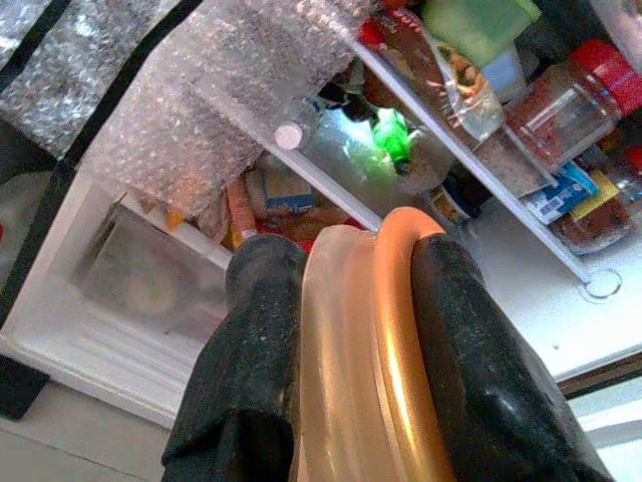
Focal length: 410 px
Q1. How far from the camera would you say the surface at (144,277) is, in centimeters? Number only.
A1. 57.8

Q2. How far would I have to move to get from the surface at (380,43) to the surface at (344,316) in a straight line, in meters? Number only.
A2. 0.323

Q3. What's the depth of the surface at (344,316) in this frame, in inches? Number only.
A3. 3.1

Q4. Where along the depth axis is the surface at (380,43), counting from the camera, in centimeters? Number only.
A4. 34.4

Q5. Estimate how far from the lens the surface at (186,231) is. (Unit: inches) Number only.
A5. 20.1

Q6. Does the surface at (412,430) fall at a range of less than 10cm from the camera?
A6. yes

